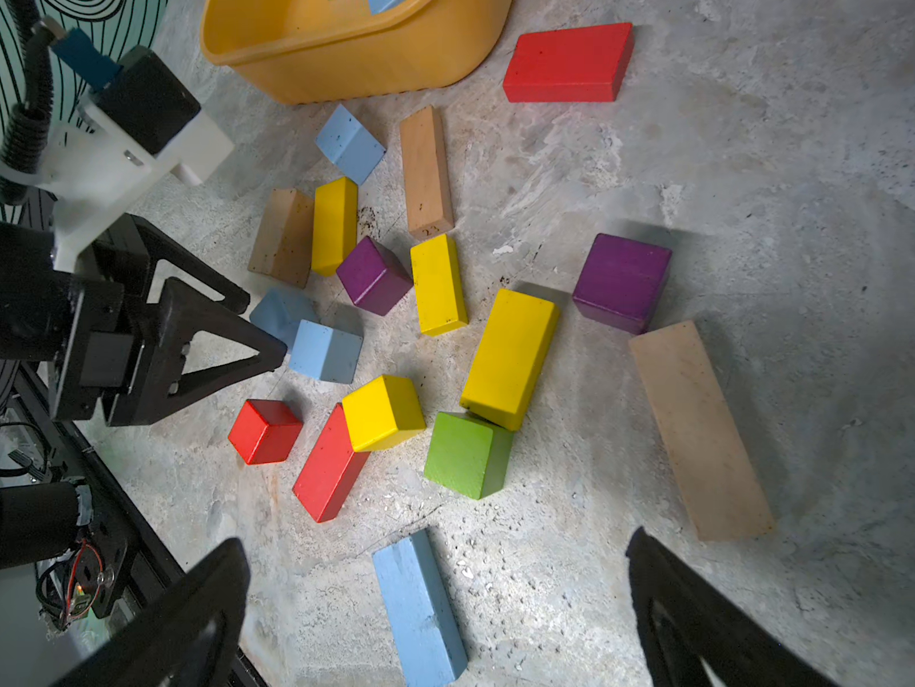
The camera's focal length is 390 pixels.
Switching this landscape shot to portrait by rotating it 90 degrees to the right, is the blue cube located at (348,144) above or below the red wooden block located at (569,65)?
above
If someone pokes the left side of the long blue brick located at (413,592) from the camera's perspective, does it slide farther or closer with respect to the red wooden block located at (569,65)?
closer
